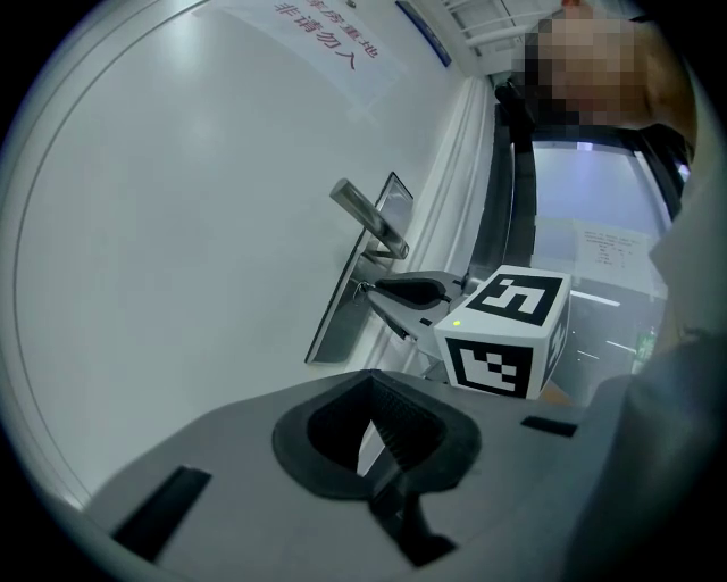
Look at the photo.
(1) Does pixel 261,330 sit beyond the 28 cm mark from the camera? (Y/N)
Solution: N
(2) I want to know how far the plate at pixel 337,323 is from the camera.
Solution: Estimated at 24.6 cm.
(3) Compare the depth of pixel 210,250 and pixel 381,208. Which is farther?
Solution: Pixel 381,208 is more distant.
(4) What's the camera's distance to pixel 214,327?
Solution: Approximately 14.9 cm.
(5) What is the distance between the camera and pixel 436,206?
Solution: It's about 30.8 cm away.
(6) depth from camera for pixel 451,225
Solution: Its depth is about 33.2 cm.
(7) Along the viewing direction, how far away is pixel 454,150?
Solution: Depth: 32.5 cm.
